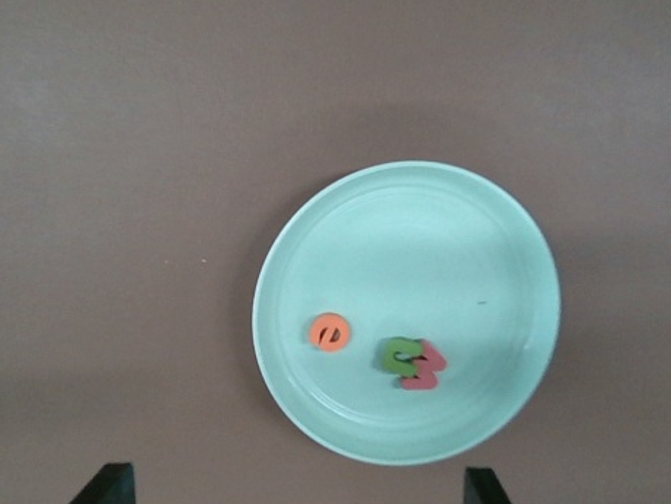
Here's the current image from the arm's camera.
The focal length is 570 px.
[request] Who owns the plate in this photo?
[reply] The photo doesn't show who owns the plate, so I can't tell.
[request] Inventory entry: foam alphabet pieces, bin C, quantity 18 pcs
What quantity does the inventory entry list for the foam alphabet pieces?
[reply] 18 pcs
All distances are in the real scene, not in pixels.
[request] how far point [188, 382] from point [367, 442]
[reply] Best guess: 126 mm.
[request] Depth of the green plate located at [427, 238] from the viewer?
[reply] Somewhere near 368 mm.
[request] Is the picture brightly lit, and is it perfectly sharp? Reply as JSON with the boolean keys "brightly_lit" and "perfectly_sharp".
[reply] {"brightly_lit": false, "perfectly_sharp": false}
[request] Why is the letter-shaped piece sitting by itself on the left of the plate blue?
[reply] It's orange, not blue.
